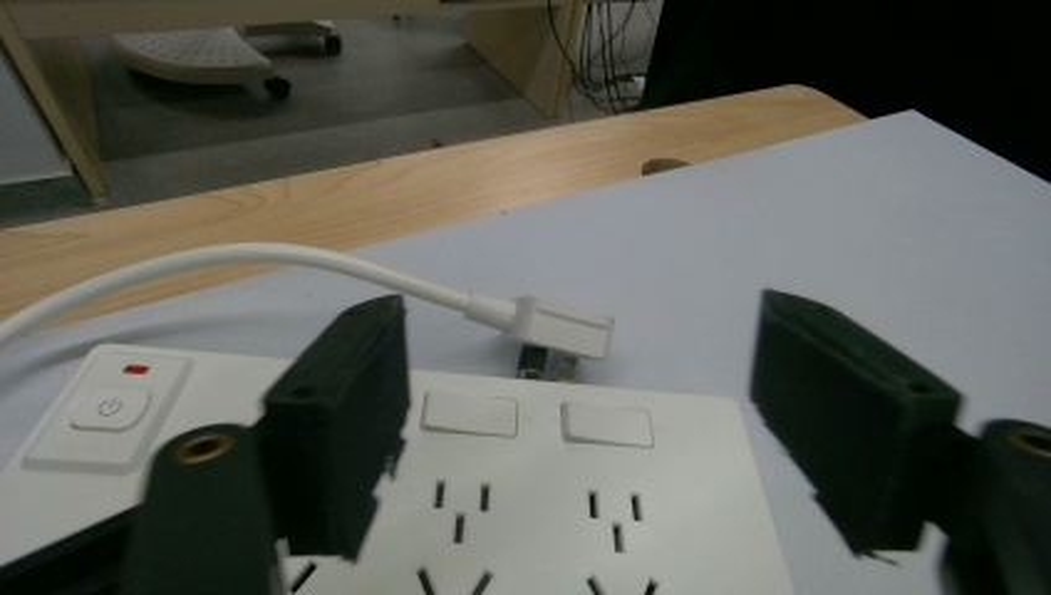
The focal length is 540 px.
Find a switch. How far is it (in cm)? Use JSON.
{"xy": [596, 425], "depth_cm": 17.1}
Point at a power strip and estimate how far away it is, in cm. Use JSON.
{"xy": [571, 489], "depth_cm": 15.7}
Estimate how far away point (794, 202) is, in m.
0.329
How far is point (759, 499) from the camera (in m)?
0.164
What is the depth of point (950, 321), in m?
0.272
